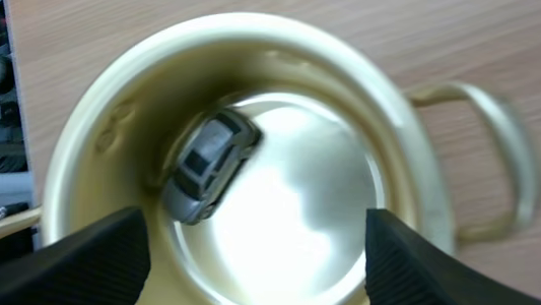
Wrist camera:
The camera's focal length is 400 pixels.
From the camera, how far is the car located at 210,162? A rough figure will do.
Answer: about 8 inches
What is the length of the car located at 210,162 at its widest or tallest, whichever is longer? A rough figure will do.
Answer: about 3 inches
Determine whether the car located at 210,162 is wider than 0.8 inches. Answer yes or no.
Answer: yes
